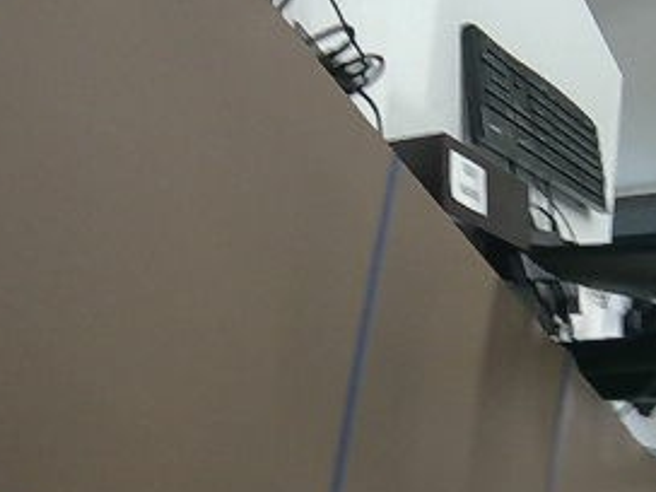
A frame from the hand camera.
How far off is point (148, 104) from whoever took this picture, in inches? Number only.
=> 26.3
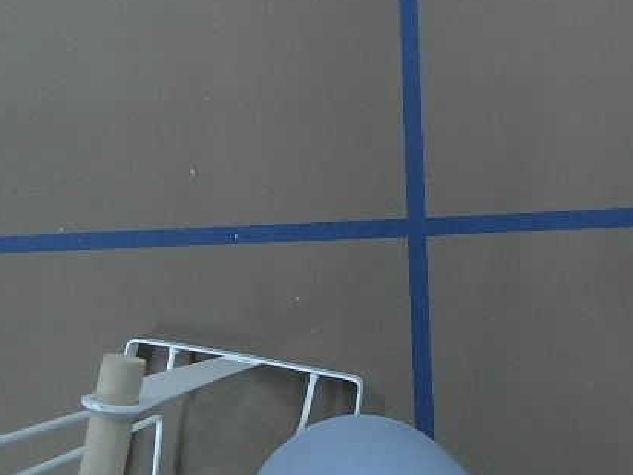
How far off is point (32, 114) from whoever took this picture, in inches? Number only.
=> 16.8
